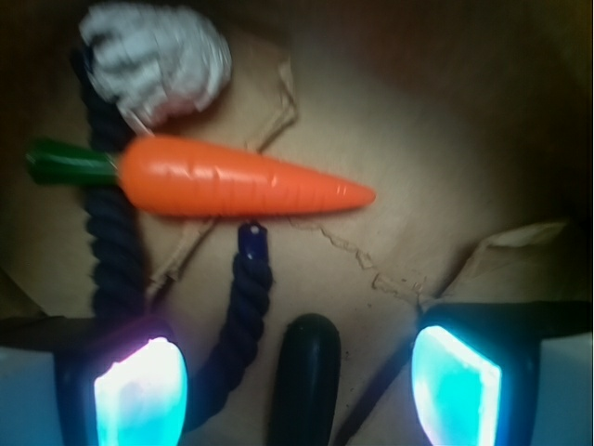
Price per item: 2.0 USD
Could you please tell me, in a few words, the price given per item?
2.0 USD
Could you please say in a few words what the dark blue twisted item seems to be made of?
Twisted rope or cord
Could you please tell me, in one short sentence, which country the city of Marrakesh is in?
Marrakesh is in Morocco.
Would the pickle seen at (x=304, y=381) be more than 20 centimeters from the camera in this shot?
no
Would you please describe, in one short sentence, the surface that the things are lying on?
They are lying on creased brown paper with some torn or folded edges.
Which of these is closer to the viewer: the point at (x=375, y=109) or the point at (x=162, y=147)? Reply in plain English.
Between the point at (x=375, y=109) and the point at (x=162, y=147), the one closer to the camera is the point at (x=162, y=147).
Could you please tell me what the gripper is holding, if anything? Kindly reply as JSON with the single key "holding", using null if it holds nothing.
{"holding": null}
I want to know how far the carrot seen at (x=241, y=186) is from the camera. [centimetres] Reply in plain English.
The camera sees the carrot seen at (x=241, y=186) at a depth of 11.9 centimeters.
